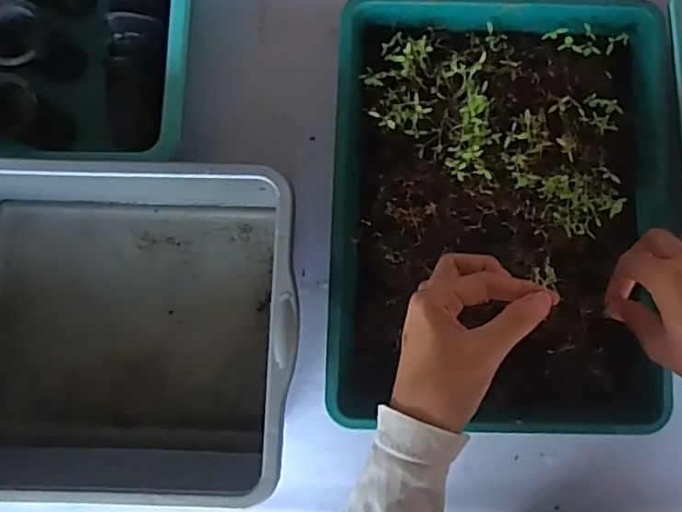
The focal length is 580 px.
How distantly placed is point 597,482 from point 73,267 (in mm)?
473

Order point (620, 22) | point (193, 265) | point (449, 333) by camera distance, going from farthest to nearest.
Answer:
1. point (193, 265)
2. point (620, 22)
3. point (449, 333)

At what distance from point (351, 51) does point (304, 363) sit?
0.26 metres

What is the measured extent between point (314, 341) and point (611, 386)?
0.815 feet

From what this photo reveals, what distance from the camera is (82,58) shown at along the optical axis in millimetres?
545

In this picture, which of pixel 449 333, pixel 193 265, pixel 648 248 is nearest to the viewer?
pixel 449 333

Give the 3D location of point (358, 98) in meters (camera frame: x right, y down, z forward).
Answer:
(0.018, -0.131, 0.477)

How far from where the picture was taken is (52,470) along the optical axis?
1.820 ft

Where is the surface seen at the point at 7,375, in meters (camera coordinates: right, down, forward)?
(-0.261, 0.095, 0.538)

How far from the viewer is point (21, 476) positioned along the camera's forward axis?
21.36 inches

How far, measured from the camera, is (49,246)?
543 millimetres

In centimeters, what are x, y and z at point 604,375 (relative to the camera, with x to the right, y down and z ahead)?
(21.0, 9.4, 43.7)

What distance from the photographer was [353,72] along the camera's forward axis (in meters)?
0.47

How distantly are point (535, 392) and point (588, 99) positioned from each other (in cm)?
24.5

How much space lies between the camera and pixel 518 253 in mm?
465

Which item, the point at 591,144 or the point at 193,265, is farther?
the point at 193,265

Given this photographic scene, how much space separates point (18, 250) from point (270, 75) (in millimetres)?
257

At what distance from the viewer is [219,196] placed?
527mm

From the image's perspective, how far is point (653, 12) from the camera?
16.55 inches

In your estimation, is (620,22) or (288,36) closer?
(620,22)

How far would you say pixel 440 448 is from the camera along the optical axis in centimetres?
32.3

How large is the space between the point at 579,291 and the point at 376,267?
0.17m

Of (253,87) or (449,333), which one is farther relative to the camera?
(253,87)
